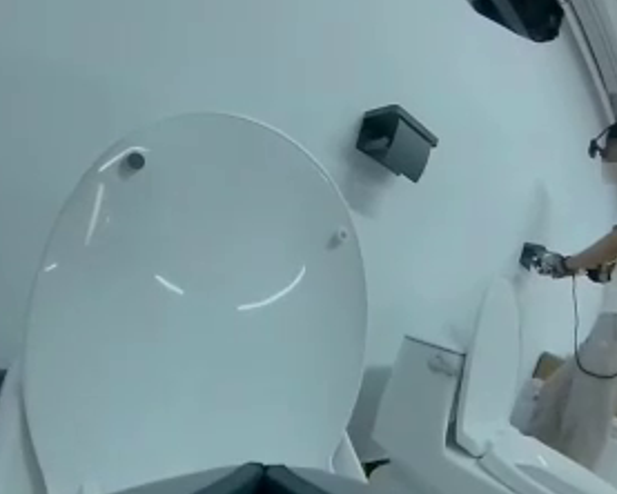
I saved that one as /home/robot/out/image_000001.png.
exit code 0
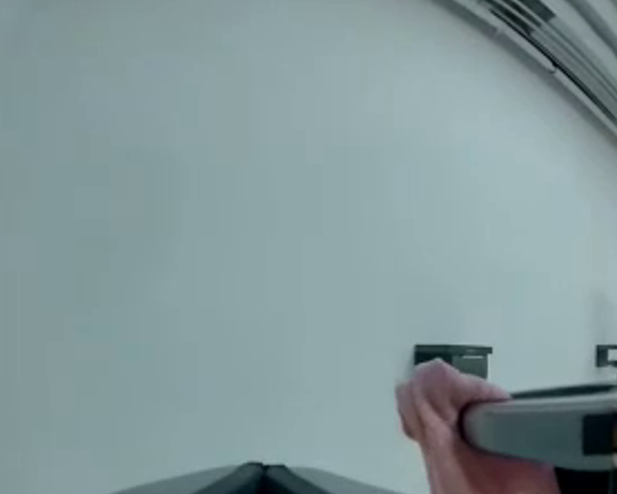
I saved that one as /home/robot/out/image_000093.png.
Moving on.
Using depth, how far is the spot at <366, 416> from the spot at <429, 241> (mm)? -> 485 mm.
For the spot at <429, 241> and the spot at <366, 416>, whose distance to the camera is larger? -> The spot at <429, 241>.
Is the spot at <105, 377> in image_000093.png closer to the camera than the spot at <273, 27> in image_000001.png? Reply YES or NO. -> YES.
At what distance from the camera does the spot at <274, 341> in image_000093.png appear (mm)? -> 664 mm.
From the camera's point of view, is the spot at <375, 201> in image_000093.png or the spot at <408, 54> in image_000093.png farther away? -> The spot at <408, 54> in image_000093.png.
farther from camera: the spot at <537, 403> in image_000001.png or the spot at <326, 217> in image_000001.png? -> The spot at <537, 403> in image_000001.png.
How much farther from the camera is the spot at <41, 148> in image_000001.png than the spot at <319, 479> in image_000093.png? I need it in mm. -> 383 mm.
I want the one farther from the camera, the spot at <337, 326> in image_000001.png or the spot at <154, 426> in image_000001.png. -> The spot at <337, 326> in image_000001.png.
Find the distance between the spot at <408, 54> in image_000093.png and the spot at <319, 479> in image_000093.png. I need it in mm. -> 1308 mm.
